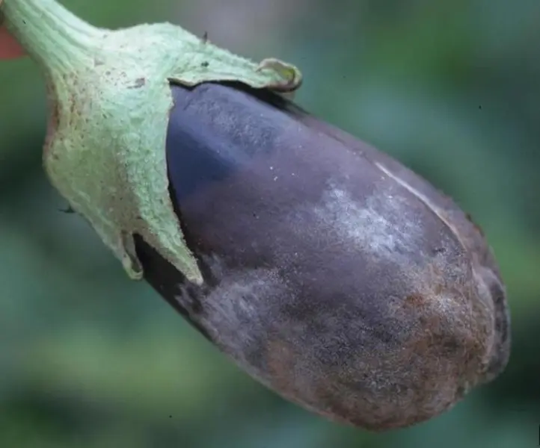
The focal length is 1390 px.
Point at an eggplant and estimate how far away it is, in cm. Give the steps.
Position in the image: (327, 262)
Edges: (168, 125), (470, 387)
Apparent size = sqrt((470 - 168)^2 + (387 - 125)^2) = 400 px
Physical size: about 10.5 cm
Distance from the camera = focal length * physical size / apparent size = 1390 * 10.5 / 400 = 36.5 cm
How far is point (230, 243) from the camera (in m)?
0.36
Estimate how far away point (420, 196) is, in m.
0.37
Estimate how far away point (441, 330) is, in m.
0.36
